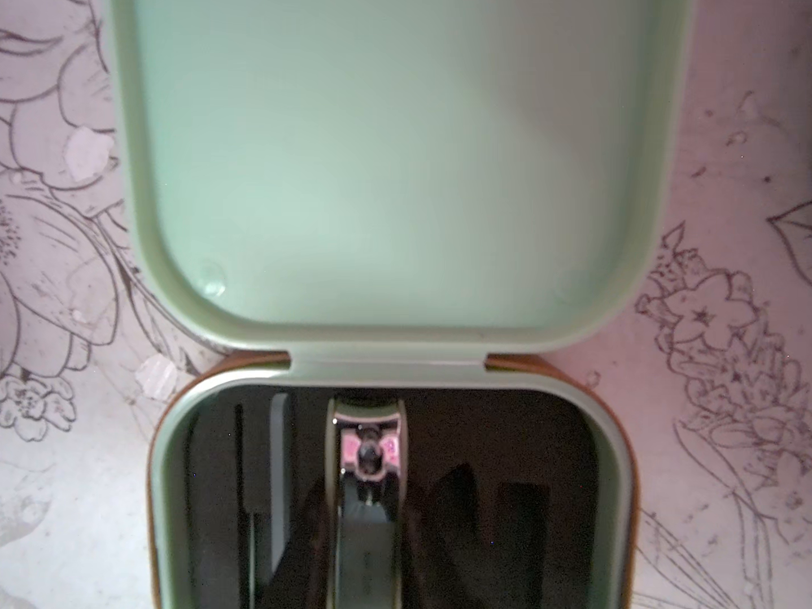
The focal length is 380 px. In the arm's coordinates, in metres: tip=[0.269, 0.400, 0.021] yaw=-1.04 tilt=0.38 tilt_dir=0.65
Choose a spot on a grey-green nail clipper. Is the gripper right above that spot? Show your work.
Grey-green nail clipper: pixel (366, 574)
Spot straight below the gripper: (368, 485)
Error right in the picture: about 0.001 m
Error up in the picture: about 0.006 m, after correcting for the viewing angle (in raw pixels, the point is below the landing spot)
Picture right, in the arm's axes = (cos(yaw), sin(yaw)) = (cos(-1.04), sin(-1.04)) = (0.506, -0.862)
Picture up, in the arm's axes = (-sin(yaw), cos(yaw)) = (0.862, 0.506)
Move = error right * picture right + error up * picture up = 0.001 * (0.506, -0.862) + 0.006 * (0.862, 0.506) = (0.006, 0.002) m
New position = tip + move = (0.269, 0.400) + (0.006, 0.002) = (0.275, 0.402) m
Length of the move = sqrt(0.006^2 + 0.002^2) = 0.006 m
Lined up (within 0.02 m)? 0.006 < 0.02, so yes
